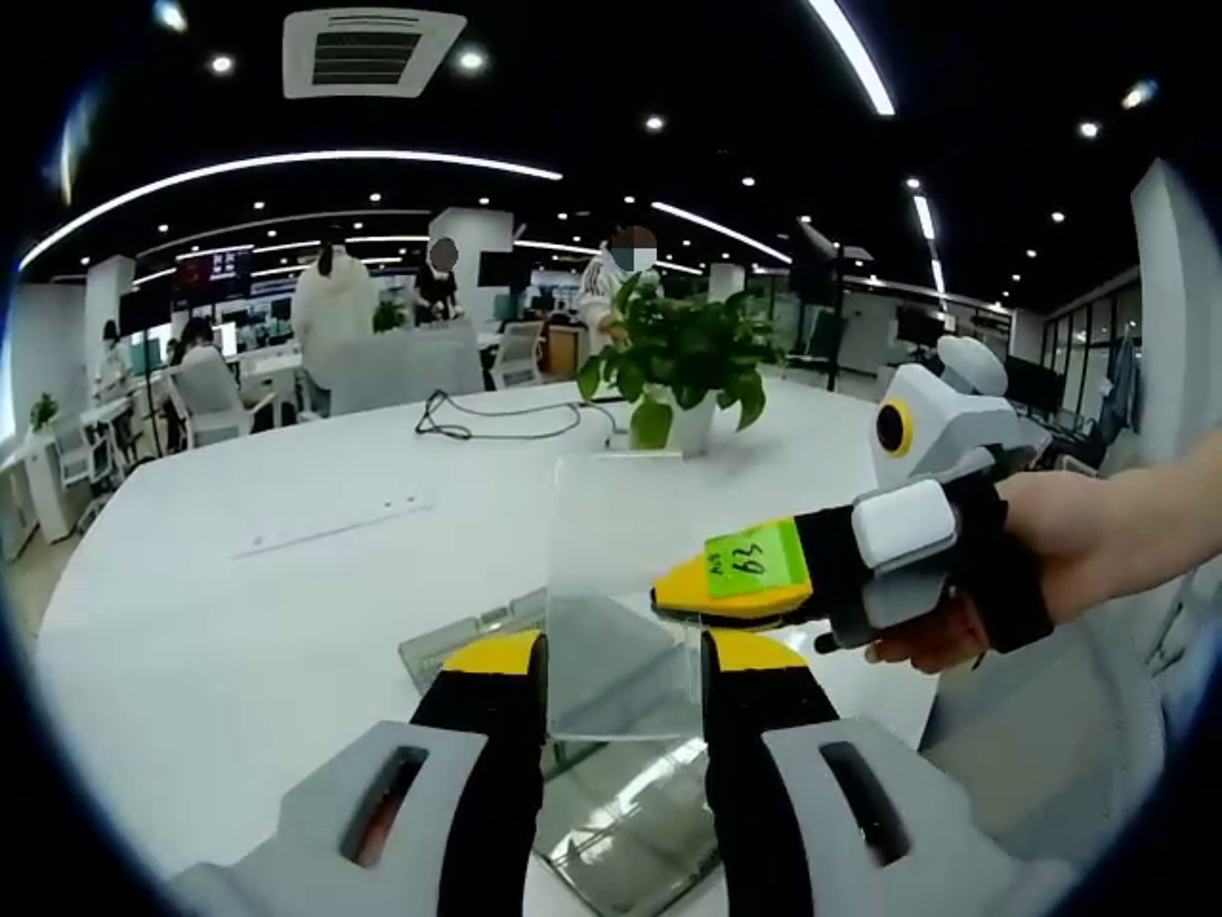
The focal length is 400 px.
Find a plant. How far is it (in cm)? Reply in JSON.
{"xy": [694, 348], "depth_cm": 60.3}
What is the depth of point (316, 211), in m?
3.597
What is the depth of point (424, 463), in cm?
62.3
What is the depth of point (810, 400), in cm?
138.6
